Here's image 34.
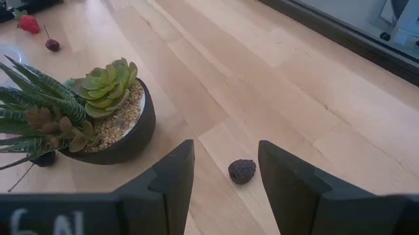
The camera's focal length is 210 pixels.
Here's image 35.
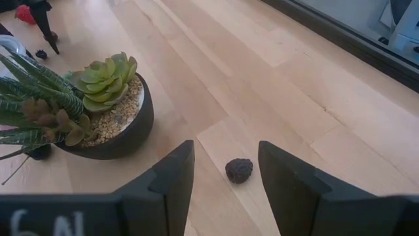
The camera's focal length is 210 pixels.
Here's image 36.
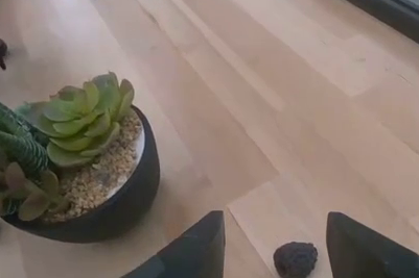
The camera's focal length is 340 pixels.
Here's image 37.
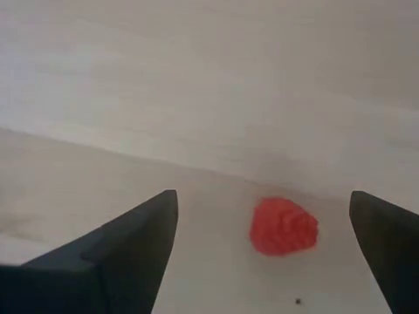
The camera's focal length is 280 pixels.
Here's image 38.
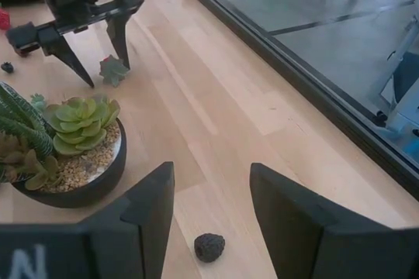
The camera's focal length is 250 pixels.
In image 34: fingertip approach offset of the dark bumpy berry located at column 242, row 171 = 75 mm
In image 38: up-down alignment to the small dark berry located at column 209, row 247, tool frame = Down: 105 mm
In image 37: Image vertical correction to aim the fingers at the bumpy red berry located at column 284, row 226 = Down
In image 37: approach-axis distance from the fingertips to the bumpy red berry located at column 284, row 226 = 11 mm
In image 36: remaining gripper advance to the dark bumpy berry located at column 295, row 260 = 75 mm
